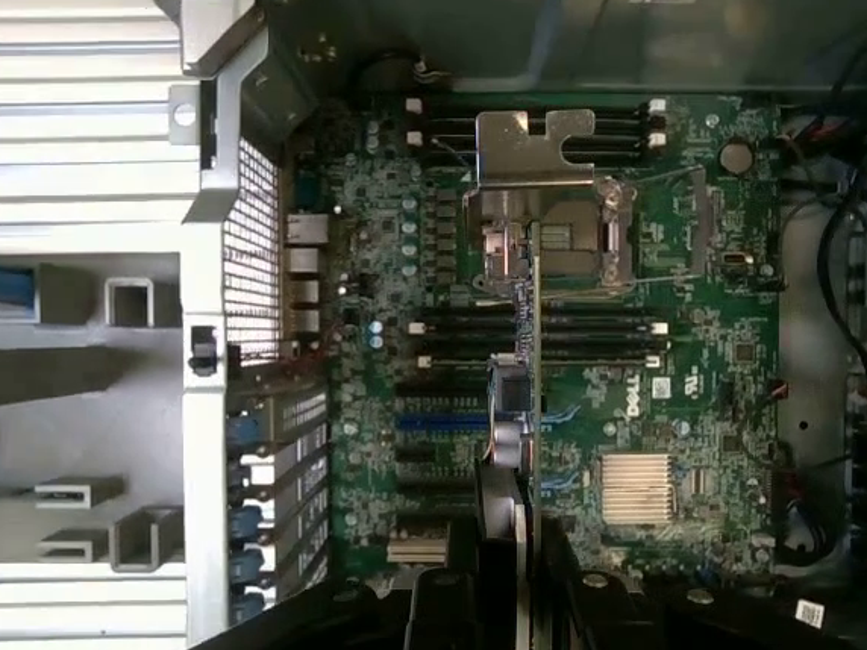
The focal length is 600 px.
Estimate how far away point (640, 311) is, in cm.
37.1
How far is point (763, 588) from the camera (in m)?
0.38
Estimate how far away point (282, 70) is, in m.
0.26
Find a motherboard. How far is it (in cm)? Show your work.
Location: (660, 317)
Endpoints: (309, 337), (776, 334)
Apparent span = √((776 - 309)² + (337 - 334)²) = 467 px
Actual span ≈ 29.2 cm
Distance from the camera = focal length · actual span / apparent span = 600 · 29.2 / 467 = 37.5 cm
